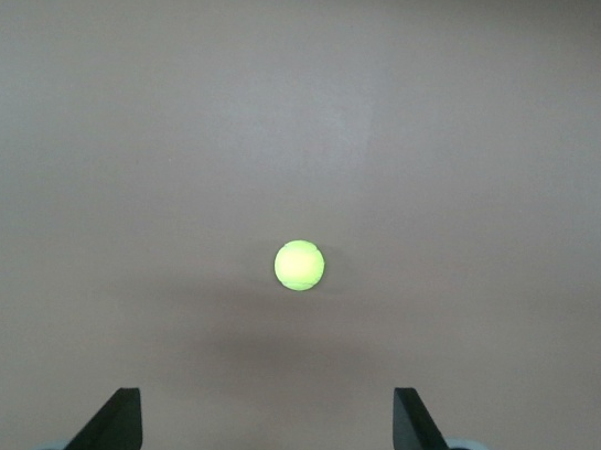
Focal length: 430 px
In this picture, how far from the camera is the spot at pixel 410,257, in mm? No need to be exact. 596 mm
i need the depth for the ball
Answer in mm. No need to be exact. 547 mm
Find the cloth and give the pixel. No cloth visible
